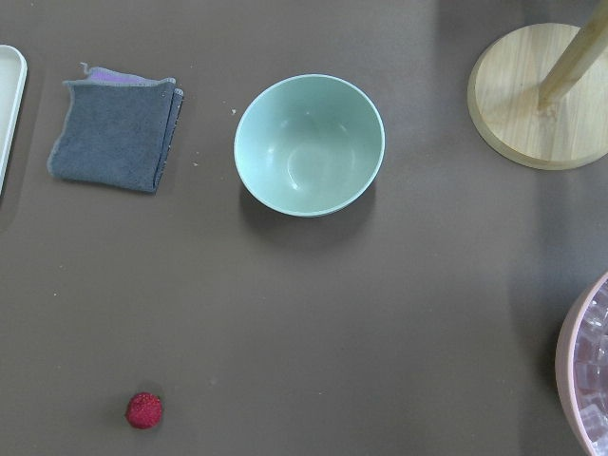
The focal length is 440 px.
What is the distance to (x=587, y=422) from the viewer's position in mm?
316

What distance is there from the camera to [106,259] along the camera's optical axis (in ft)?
1.477

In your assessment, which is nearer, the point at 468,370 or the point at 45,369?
the point at 468,370

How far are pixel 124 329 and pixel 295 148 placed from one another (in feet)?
0.804

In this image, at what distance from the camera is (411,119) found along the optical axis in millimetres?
439

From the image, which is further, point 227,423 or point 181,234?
point 181,234

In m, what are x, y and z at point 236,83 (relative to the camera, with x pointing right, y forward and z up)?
(-0.075, 0.475, 0.155)

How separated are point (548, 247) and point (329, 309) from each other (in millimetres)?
206

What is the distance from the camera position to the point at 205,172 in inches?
17.98

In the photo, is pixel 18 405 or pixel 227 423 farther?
pixel 18 405

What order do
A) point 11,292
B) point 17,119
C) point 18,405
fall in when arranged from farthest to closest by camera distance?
point 17,119
point 11,292
point 18,405

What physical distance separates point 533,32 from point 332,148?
0.229 meters

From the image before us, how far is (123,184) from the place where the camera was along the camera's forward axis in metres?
0.454

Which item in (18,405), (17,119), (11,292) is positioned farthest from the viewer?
(17,119)

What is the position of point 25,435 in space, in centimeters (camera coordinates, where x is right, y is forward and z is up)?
(-27.0, 42.1, -20.2)

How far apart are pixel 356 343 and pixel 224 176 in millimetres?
212

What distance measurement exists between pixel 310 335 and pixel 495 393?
166 millimetres

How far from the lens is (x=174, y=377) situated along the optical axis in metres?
0.414

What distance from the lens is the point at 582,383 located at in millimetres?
351

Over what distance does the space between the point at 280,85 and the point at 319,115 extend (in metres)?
0.049

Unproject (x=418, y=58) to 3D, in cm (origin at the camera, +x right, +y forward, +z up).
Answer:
(11.7, 45.3, 17.4)

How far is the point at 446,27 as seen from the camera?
0.457m

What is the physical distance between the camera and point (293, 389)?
398 mm
